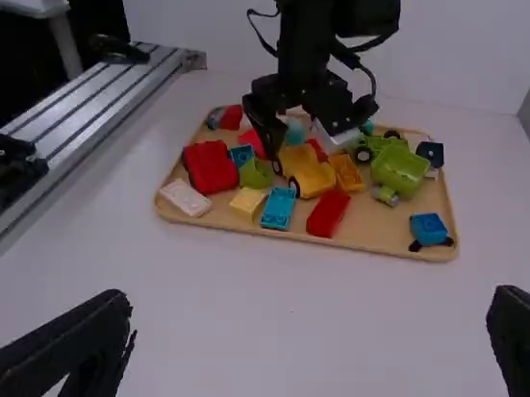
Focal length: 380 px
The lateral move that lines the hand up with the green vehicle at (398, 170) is 4.6 inches right.
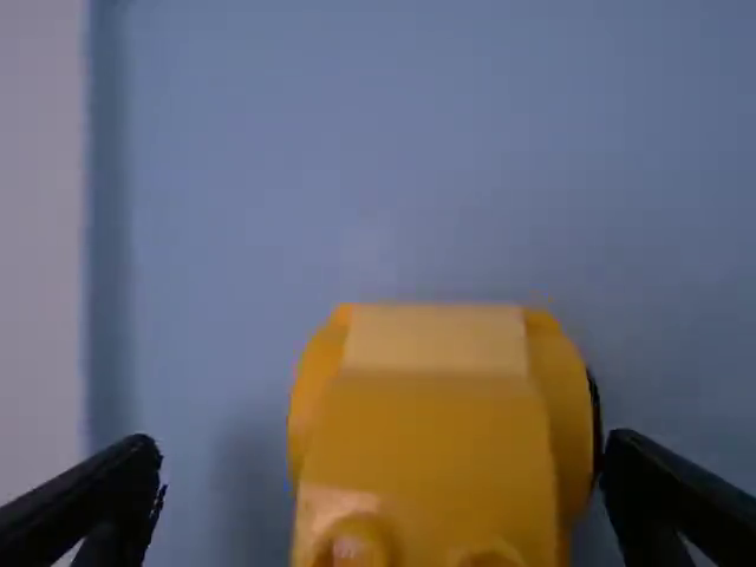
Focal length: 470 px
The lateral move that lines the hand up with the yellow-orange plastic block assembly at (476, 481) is 0.5 inches right.
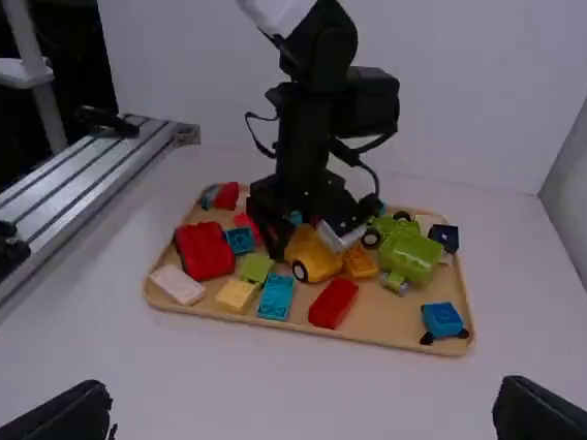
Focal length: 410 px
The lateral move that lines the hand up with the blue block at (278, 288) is 1.1 inches left.
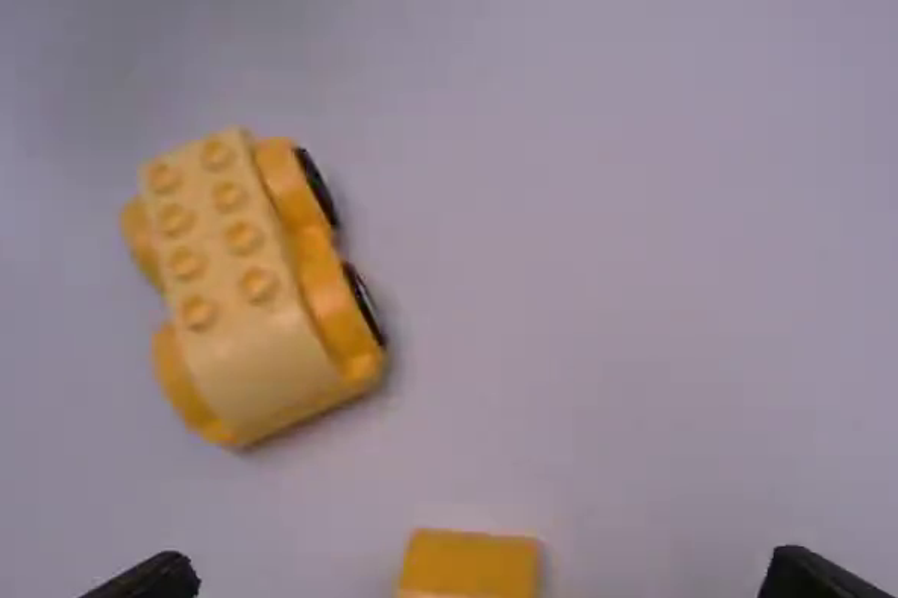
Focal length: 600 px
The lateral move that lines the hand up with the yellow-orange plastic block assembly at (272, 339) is 2.1 inches left.
